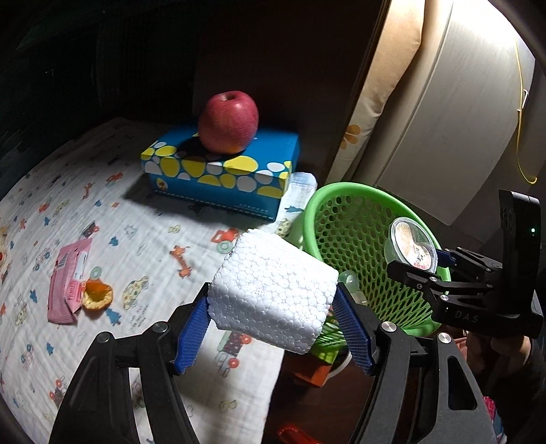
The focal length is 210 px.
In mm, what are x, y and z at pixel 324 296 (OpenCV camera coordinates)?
(26, 33, 102)

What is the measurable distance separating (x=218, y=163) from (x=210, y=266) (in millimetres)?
131

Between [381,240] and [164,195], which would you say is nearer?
[164,195]

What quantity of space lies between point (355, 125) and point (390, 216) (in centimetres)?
37.4

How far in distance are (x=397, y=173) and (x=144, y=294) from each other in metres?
0.694

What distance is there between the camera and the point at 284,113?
0.332m

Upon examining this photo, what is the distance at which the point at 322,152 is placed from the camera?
369mm

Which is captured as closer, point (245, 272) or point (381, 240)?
point (245, 272)

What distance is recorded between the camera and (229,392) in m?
0.161

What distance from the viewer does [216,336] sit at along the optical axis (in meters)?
0.199

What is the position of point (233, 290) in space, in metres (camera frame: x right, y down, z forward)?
(-0.018, 0.027, 0.094)

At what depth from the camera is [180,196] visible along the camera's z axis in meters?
0.313

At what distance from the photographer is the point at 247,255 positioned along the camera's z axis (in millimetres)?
106

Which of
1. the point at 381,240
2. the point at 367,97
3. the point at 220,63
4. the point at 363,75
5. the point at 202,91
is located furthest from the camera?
the point at 367,97

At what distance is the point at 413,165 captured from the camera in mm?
513

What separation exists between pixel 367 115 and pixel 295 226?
1.617 feet

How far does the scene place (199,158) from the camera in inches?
10.10
